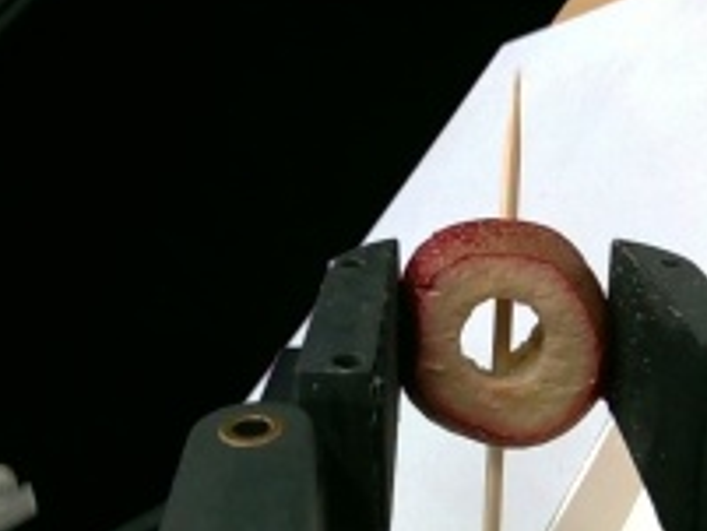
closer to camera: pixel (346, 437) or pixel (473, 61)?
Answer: pixel (346, 437)
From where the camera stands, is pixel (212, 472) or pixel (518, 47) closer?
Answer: pixel (212, 472)
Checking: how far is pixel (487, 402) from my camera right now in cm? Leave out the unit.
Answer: 8.8
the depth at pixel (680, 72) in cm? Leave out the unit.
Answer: 35.2
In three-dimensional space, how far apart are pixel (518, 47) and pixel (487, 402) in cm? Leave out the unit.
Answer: 51.6
